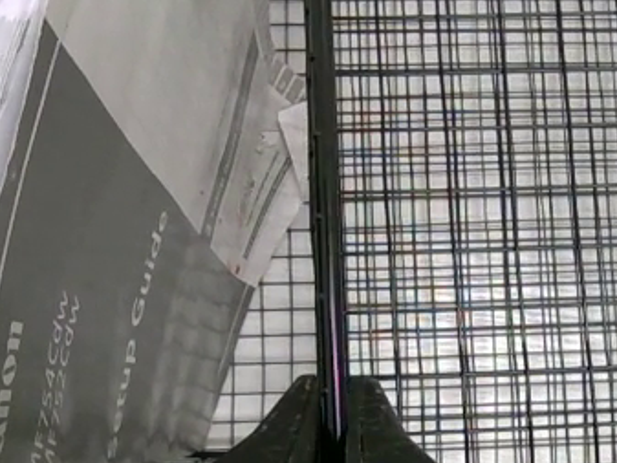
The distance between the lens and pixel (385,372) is 35 cm.
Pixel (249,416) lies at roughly 35 cm from the camera.
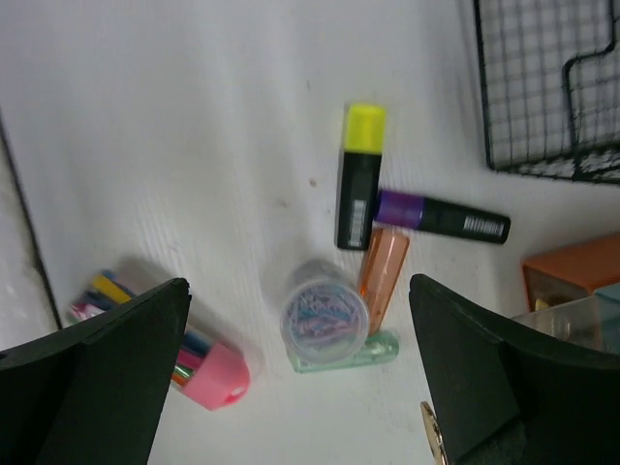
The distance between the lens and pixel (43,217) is 28 cm.
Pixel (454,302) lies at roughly 11 cm from the camera.
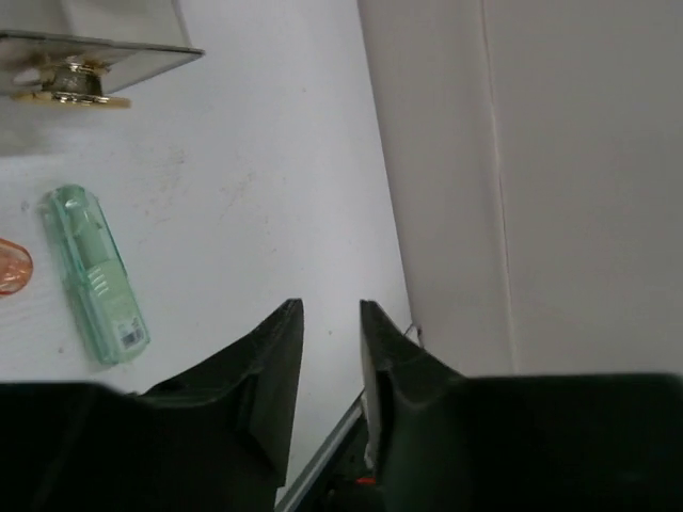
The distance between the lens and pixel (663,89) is 43 cm.
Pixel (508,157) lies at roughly 50 cm from the camera.
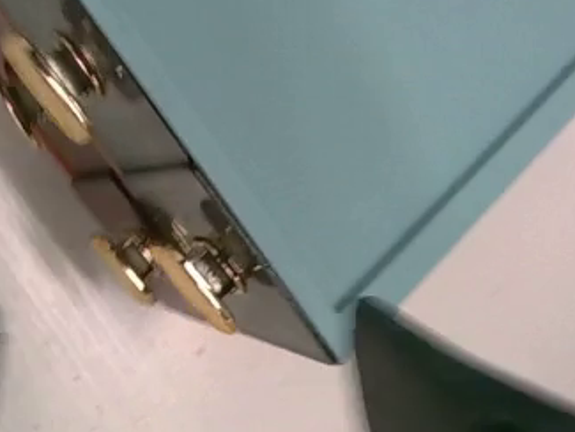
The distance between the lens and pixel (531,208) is 48 cm.
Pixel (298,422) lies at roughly 39 cm from the camera.
